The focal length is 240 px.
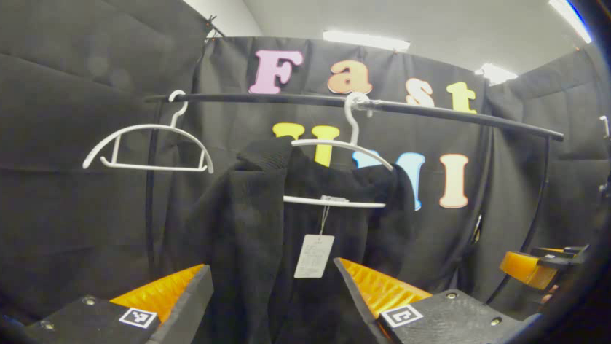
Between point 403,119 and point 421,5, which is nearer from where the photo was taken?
point 403,119

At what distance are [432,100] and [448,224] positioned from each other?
74.8 centimetres

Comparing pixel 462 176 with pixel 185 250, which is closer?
pixel 185 250

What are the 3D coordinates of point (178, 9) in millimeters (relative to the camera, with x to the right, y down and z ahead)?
(-773, -1170, 956)

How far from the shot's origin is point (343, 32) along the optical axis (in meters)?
2.980

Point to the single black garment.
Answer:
(256, 263)

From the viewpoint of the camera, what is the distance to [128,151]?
0.832 m

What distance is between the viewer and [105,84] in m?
0.650

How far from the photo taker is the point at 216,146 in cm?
118.6

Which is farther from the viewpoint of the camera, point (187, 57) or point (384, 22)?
point (384, 22)

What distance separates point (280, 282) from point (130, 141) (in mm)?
972

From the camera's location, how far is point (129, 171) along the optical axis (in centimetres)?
84.3

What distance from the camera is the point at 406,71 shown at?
1128 millimetres

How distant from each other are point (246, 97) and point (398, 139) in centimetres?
88.5

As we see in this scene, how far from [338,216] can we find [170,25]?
146.3cm

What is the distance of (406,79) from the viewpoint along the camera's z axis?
1.112 m

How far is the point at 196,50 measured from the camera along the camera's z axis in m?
1.210

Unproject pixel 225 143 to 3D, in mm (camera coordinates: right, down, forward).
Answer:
(-441, -177, 1216)
